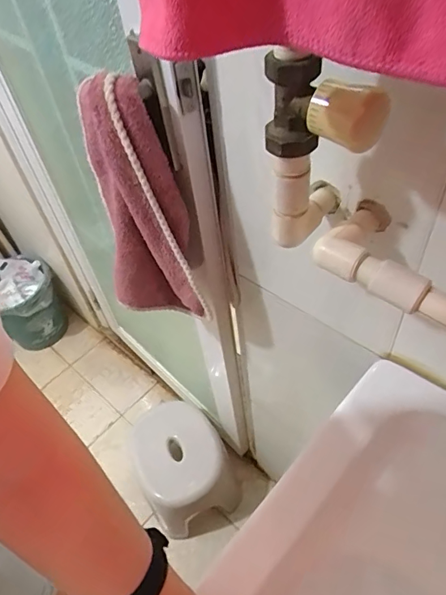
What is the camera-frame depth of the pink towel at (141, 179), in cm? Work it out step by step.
Edge pixels: (113, 74), (163, 309)
Real size across the line of sight ≈ 32.0 cm
Size in pixels = sqrt((163 - 113)^2 + (309 - 74)^2) = 240 px
Focal length ≈ 440 px
Depth = focal length * real size / size in pixels = 440 * 32.0 / 240 = 58.7 cm
